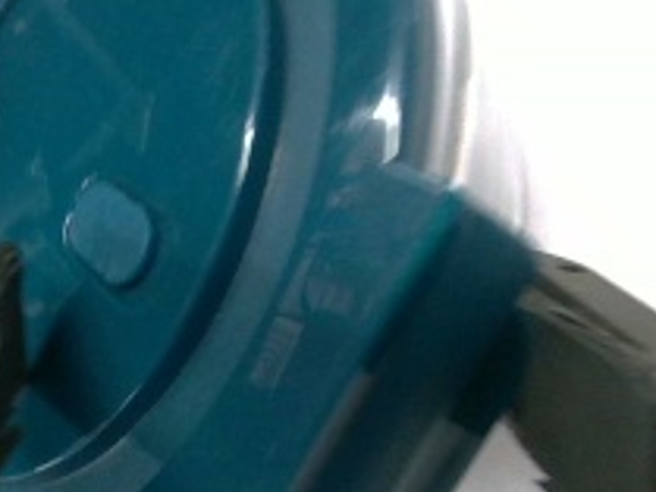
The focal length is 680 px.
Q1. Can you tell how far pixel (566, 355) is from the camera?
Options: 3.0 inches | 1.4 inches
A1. 3.0 inches

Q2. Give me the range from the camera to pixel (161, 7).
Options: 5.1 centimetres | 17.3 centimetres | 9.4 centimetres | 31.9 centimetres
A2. 9.4 centimetres

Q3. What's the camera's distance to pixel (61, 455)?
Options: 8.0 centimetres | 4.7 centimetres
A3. 8.0 centimetres

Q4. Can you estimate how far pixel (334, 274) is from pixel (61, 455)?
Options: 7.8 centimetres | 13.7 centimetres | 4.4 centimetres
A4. 4.4 centimetres

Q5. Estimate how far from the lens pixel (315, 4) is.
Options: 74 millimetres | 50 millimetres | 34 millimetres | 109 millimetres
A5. 74 millimetres

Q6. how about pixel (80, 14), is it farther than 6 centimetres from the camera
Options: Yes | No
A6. Yes

